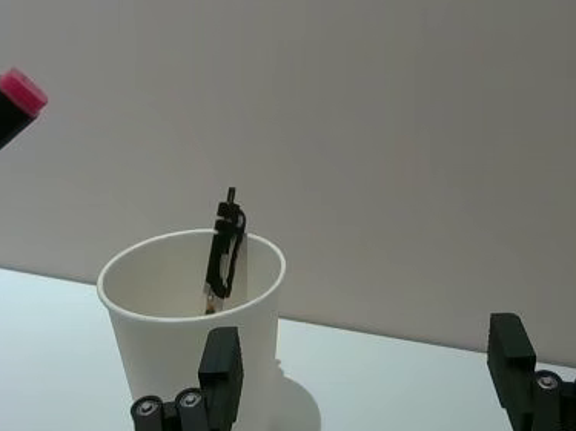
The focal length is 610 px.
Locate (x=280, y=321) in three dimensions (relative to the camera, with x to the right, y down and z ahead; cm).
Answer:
(-0.4, 7.8, 46.2)

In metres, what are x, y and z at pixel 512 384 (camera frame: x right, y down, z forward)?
(0.055, 0.041, 0.145)

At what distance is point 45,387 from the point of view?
1.351 ft

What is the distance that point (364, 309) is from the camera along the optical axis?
1.421 feet

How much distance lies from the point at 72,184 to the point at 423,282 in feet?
0.906

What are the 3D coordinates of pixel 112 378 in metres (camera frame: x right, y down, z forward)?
(-0.112, 0.105, 0.416)

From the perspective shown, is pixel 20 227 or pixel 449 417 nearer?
pixel 449 417

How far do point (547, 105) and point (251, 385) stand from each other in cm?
22.0

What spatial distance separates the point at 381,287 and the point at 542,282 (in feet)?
0.351

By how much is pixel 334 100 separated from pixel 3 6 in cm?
24.9

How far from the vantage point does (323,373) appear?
40.6cm

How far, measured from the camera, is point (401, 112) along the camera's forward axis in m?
0.363

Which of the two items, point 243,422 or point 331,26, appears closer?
point 243,422

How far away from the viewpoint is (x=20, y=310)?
19.14 inches

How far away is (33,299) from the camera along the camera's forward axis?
0.498m

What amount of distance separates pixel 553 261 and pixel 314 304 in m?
0.171

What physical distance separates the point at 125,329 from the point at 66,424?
0.145 metres

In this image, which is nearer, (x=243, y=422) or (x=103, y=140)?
(x=243, y=422)

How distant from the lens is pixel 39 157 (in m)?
0.484

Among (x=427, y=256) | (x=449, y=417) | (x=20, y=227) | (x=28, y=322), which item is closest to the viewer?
(x=449, y=417)

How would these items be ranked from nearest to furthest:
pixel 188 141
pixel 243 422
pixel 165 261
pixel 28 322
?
1. pixel 243 422
2. pixel 165 261
3. pixel 188 141
4. pixel 28 322

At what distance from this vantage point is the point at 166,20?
1.297 feet

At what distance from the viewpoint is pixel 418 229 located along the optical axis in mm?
392
